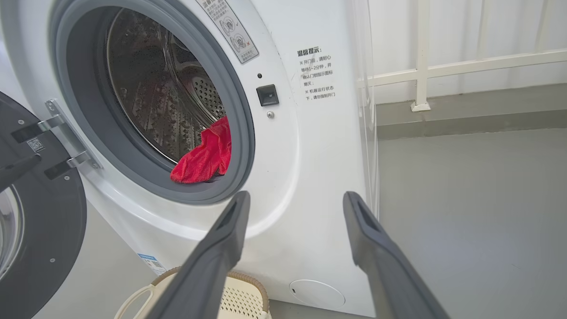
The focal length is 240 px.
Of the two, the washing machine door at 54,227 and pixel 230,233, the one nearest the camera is pixel 230,233.
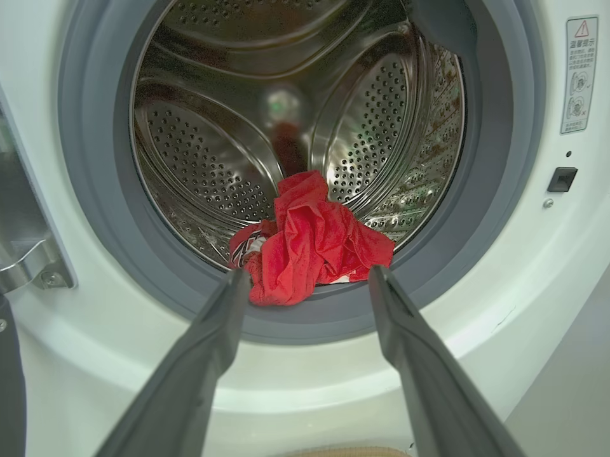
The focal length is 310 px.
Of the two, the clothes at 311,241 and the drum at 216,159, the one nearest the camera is the clothes.
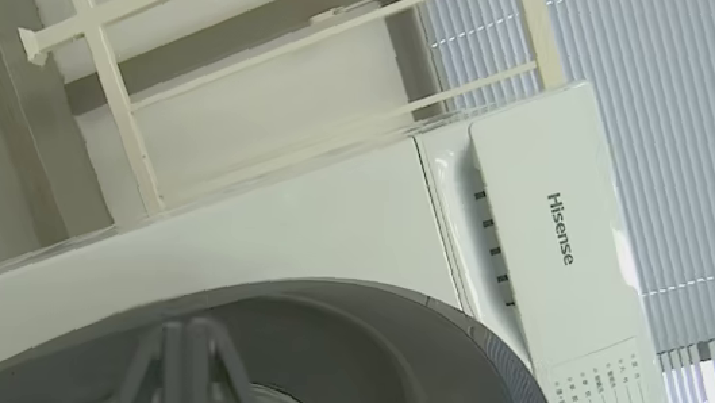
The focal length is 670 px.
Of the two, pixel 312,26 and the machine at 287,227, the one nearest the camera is the machine at 287,227.
